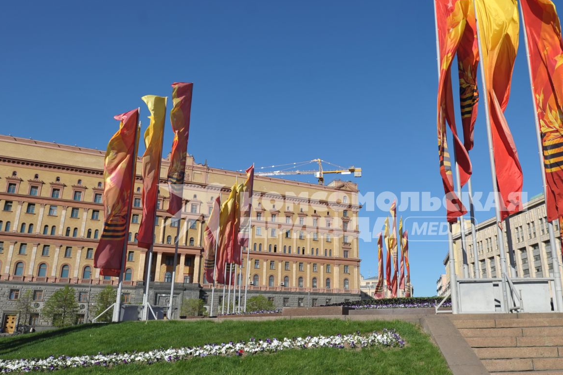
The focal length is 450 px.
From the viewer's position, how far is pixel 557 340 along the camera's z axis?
30.0 ft

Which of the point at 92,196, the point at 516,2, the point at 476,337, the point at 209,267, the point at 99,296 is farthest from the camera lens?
the point at 92,196

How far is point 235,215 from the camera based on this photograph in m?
30.0

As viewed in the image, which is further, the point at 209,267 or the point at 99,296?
the point at 99,296

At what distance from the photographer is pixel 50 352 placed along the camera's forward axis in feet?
43.2

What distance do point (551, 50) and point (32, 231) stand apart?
79.7 m

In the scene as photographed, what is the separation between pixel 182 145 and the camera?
2207 cm

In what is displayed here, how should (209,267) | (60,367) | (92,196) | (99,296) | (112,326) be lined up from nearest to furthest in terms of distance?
(60,367)
(112,326)
(209,267)
(99,296)
(92,196)

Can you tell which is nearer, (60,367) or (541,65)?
(60,367)

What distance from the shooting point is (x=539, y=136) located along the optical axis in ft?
41.7

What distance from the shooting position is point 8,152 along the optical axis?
8041 centimetres

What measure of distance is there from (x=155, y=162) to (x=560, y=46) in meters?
16.7

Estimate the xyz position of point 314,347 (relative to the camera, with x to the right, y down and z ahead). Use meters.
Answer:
(0.77, 3.62, 9.83)

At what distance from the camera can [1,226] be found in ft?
247

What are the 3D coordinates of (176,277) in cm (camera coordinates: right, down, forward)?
(-1762, 1573, 7901)

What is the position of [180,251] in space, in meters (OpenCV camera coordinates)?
(-16.52, 10.86, 77.28)

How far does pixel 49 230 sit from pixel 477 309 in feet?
255

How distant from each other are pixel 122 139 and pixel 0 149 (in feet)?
231

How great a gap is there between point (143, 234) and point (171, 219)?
6316cm

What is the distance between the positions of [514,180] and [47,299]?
238 ft

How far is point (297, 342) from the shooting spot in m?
10.2

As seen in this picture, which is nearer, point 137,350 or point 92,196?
point 137,350

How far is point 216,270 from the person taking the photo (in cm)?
3115
